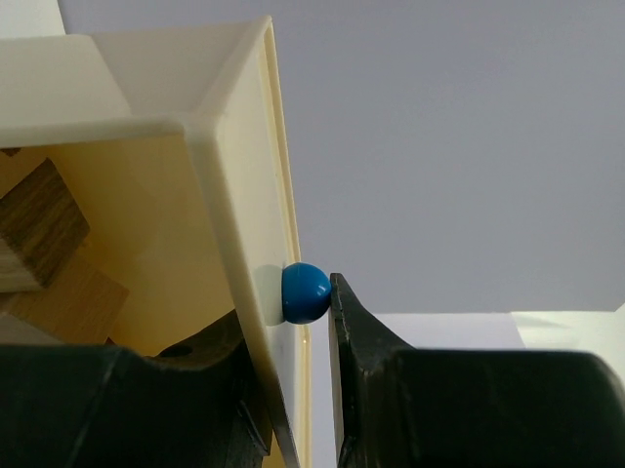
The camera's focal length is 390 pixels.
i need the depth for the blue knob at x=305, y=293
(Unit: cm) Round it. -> Approx. 12 centimeters
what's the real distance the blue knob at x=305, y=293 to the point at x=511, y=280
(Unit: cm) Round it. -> Approx. 81 centimeters
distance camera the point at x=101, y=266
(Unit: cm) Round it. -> Approx. 18 centimeters
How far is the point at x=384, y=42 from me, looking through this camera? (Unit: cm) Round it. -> Approx. 44 centimeters
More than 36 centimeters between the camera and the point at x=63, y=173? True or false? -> False
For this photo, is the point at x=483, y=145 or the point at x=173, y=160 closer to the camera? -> The point at x=173, y=160
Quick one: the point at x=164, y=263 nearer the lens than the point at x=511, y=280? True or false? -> True
